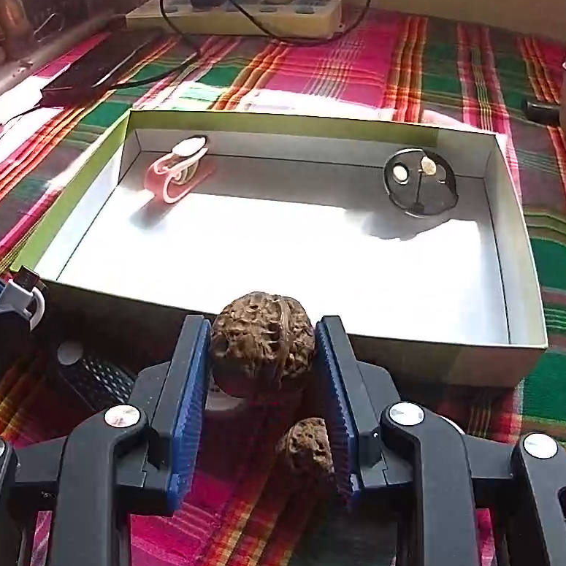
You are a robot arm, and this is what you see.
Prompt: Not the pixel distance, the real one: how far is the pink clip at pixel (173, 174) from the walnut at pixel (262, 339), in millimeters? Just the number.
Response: 173

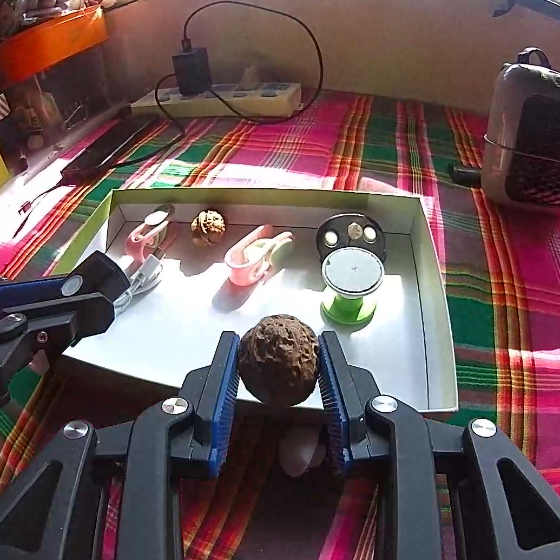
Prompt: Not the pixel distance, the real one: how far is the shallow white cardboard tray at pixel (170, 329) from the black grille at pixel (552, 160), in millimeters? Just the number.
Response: 321

